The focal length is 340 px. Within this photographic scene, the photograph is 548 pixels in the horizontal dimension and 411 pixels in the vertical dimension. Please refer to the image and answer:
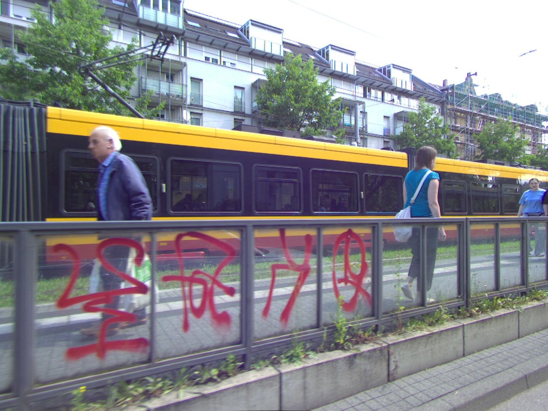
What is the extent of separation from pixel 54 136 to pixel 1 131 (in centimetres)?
81

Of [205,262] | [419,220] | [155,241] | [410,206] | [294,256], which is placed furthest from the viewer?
[294,256]

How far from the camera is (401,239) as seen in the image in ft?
12.5

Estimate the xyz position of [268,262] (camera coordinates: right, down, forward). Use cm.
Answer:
(-15, 140, 857)

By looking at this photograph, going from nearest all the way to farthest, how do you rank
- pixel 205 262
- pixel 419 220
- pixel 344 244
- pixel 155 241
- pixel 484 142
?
pixel 155 241 → pixel 344 244 → pixel 419 220 → pixel 205 262 → pixel 484 142

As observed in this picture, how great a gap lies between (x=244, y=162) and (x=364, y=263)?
3853mm

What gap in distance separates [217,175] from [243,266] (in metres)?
3.73

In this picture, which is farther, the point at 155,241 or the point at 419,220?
the point at 419,220

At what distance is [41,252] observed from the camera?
21.4 ft

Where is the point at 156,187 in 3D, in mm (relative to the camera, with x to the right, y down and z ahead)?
(-963, -142, 2766)

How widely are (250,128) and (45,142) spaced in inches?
182

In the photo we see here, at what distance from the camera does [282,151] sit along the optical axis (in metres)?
9.12

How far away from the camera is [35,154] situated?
6.55 m

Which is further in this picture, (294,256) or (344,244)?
(294,256)

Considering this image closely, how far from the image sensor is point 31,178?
6.54m

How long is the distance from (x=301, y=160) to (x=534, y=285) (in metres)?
6.27

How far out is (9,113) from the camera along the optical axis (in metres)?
6.27

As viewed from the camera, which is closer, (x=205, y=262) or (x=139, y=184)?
(x=139, y=184)

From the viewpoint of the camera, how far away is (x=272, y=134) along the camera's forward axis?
9.03m

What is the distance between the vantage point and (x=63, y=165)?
21.9ft

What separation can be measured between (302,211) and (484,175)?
9.38 meters

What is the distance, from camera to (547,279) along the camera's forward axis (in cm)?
435

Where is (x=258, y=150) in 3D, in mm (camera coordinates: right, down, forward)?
(-407, -1383, 8782)
